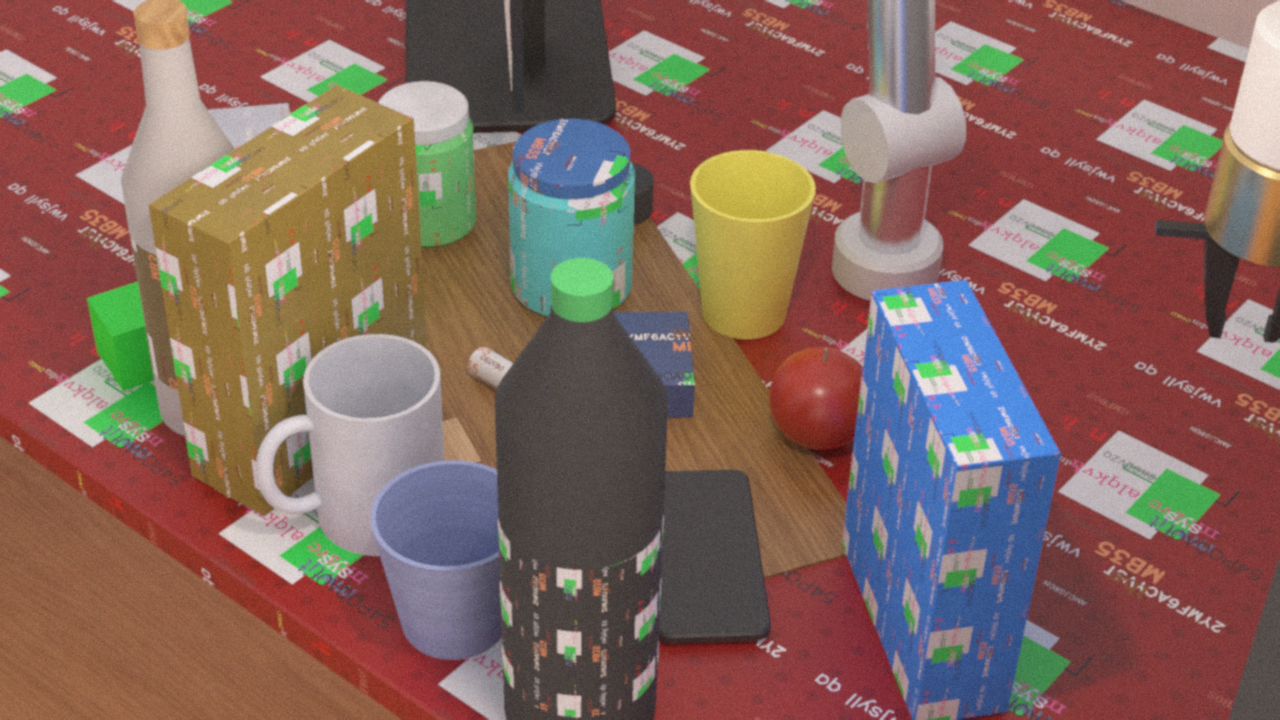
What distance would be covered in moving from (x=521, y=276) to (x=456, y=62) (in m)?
0.324

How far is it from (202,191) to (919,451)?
0.441 meters

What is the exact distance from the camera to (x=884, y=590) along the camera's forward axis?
3.947ft

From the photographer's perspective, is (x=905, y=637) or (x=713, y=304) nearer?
(x=905, y=637)

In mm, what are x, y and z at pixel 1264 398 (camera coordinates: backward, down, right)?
(-1408, 26, 430)

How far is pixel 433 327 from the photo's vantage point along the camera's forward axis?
1.445 metres

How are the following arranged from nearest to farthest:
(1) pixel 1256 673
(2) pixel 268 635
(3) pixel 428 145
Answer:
(1) pixel 1256 673 → (3) pixel 428 145 → (2) pixel 268 635

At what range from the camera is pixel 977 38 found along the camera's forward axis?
1.770 meters

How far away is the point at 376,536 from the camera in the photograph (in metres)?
1.161

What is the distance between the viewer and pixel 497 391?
3.399ft

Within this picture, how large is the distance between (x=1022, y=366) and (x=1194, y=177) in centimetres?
29.1

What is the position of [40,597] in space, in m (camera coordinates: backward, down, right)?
(-2.246, 0.261, -0.658)

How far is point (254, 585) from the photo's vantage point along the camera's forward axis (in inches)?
49.27

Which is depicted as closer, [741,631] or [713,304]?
[741,631]

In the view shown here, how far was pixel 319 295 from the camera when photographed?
1250 millimetres

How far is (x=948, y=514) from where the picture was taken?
106.8 cm

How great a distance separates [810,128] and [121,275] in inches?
21.89
